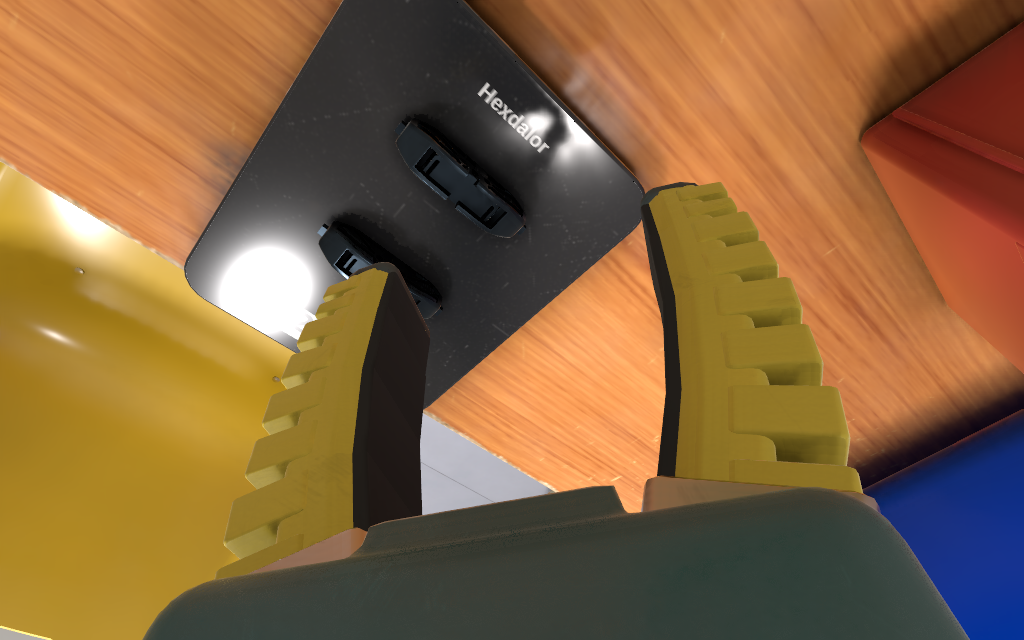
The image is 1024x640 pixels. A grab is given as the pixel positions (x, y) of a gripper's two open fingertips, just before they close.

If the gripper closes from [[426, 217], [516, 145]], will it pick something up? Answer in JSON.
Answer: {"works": true}

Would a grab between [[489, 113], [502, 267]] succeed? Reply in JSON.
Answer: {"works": true}

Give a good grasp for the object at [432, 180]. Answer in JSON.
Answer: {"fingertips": [[440, 207], [492, 148]]}

